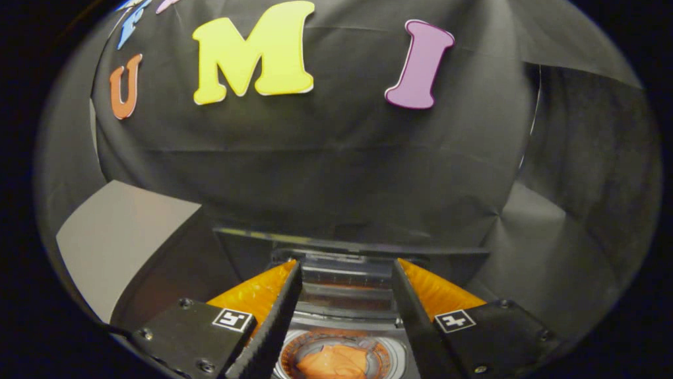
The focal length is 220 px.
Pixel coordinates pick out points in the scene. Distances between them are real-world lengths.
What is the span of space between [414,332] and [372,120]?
1.673 ft

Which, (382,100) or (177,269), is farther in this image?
(382,100)

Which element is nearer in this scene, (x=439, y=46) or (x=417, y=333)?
(x=417, y=333)

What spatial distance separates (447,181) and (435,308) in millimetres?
564

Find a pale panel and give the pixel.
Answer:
(115,238)

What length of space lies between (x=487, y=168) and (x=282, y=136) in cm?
56.8

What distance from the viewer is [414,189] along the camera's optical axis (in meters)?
0.611

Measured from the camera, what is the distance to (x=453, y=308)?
3.02 inches

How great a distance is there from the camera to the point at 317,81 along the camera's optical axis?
440 mm

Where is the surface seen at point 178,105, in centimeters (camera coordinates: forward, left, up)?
(46.2, 47.3, 27.8)

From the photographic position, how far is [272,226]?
76.1cm

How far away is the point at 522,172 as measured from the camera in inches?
17.66

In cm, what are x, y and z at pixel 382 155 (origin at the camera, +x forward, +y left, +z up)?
(56.3, -12.2, 10.5)

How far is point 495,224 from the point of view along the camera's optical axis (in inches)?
20.73

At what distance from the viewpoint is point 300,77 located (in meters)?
0.426

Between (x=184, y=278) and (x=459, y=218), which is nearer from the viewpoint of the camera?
(x=184, y=278)

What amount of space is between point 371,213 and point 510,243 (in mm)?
467

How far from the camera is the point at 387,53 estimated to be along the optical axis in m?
0.386
